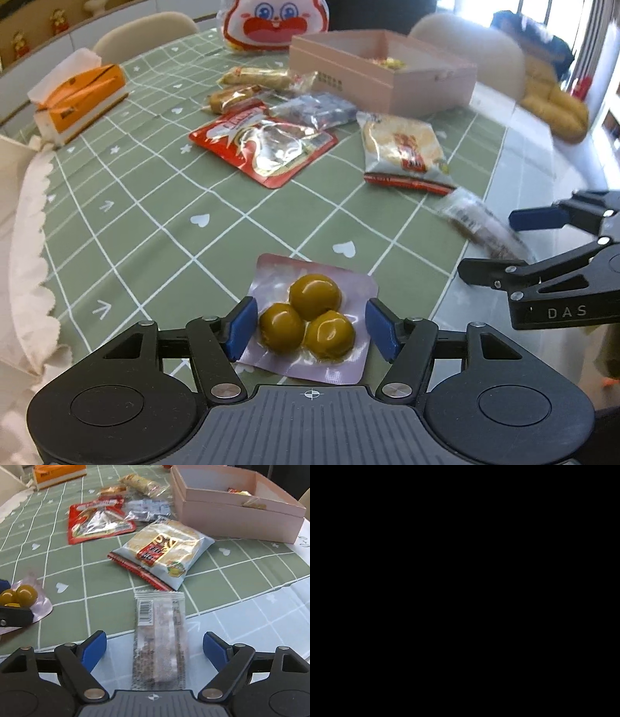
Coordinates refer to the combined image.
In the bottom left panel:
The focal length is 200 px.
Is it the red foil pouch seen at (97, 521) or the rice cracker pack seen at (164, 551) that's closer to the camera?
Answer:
The rice cracker pack.
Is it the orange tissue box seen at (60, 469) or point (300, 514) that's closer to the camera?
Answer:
Point (300, 514).
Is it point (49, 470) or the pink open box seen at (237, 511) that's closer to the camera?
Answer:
The pink open box seen at (237, 511).
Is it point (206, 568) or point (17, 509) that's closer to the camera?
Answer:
Point (206, 568).
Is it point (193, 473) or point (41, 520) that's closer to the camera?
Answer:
Point (41, 520).
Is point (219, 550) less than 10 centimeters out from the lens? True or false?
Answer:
False.
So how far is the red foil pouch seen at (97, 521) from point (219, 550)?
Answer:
17.8 centimeters.
